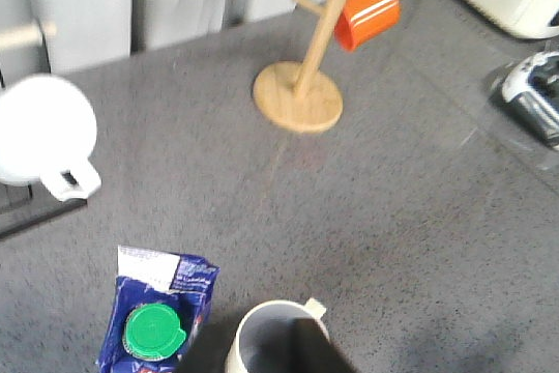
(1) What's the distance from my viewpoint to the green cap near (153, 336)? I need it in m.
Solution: 0.302
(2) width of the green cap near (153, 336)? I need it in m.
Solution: 0.035
